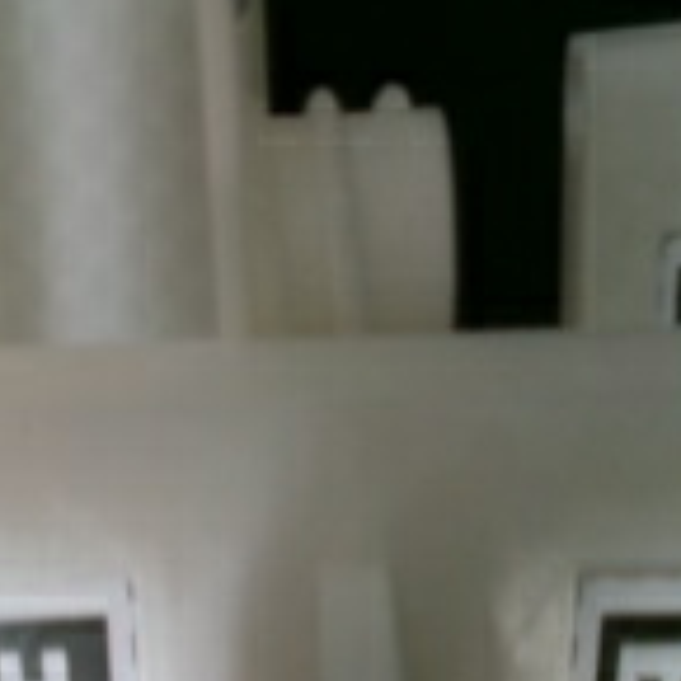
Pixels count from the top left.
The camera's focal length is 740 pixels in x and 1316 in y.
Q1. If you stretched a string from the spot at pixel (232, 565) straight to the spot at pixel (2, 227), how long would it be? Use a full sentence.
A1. Measured point to point, the spot at pixel (232, 565) and the spot at pixel (2, 227) are 7.8 centimetres apart.

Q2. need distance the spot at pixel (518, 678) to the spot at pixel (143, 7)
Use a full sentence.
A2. Between the spot at pixel (518, 678) and the spot at pixel (143, 7), the distance is 8.7 centimetres.

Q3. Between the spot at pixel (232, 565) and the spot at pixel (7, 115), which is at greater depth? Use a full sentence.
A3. Of the pair the spot at pixel (232, 565) and the spot at pixel (7, 115), the one farther out is the spot at pixel (7, 115).

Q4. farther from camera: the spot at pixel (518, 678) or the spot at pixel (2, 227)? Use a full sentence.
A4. Seen from the camera, of the spot at pixel (518, 678) and the spot at pixel (2, 227) the further one is the spot at pixel (2, 227).

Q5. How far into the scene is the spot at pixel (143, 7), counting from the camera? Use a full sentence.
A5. From the lens, the spot at pixel (143, 7) is about 12.5 centimetres away.

